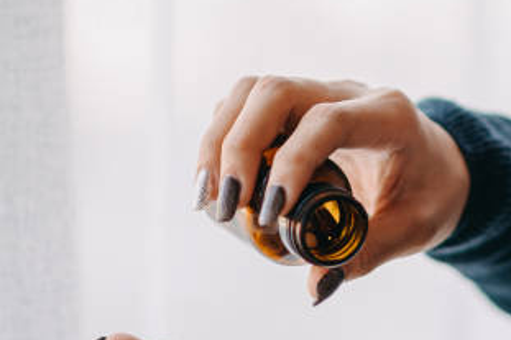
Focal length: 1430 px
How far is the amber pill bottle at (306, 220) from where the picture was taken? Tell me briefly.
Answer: The amber pill bottle at (306, 220) sits 66.9 cm from the camera.
